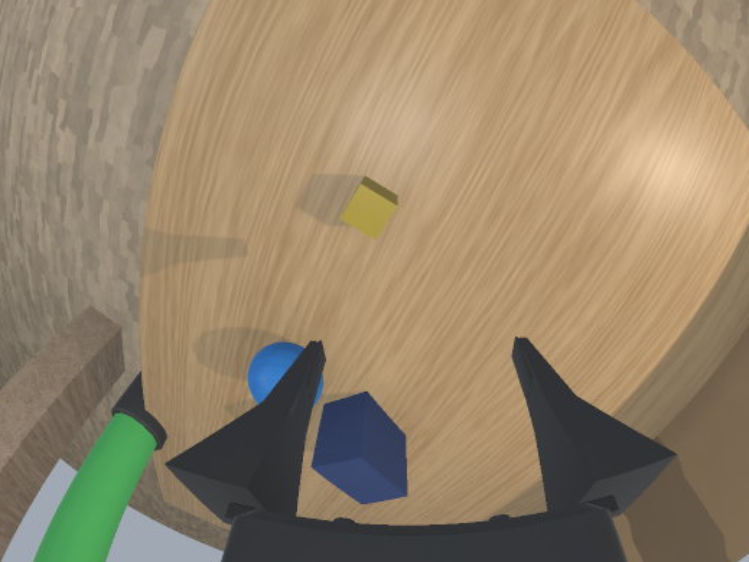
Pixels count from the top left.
Q1. Is the cube seen at column 370, row 208 less than 2 inches away from the gripper tips or not? Yes or no?
A1. No

Q2. Would a 0.7 inches advance of the TCP along its approach vector fall short of the block seen at column 361, row 450? Yes or no?
A2. Yes

Q3. How far must the end effector travel sideways and vertically to aim directly at the ball? [inches]
A3. left: 4.2 / down: 3.0

Q4. Is the tool tip left of the block seen at column 361, row 450? Yes or no?
A4. No

Q5. In the direction the fingers point, how far is the point at column 248, row 182 ahead of the jaws? [inches]
A5. 4.4

Q6. If I want the fingers aimed exactly at the point at column 248, row 182, how do I shift them without going forward? [inches]
A6. left: 4.7 / up: 1.9

Q7. To center the point at column 729, row 191 on the gripper's axis, what sideways and vertical motion is required? [inches]
A7. right: 12.4 / up: 1.8

Q8. What's the approach-axis offset to the ball from the fingertips? [inches]
A8. 2.3

